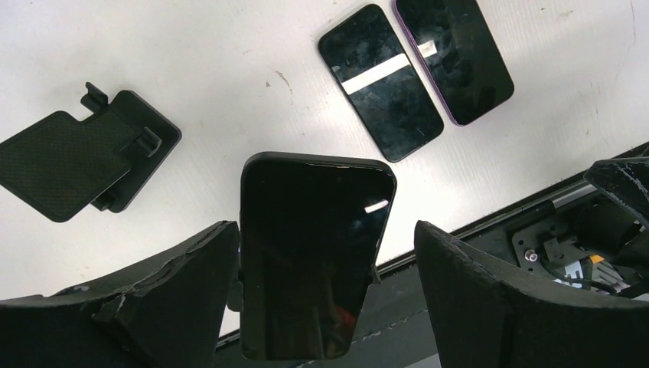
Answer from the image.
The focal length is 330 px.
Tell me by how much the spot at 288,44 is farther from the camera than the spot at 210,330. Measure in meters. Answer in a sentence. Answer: Depth difference is 0.210 m.
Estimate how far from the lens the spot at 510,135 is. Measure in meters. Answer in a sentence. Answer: It's roughly 0.360 m from the lens.
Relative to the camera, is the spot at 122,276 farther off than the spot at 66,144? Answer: Nope
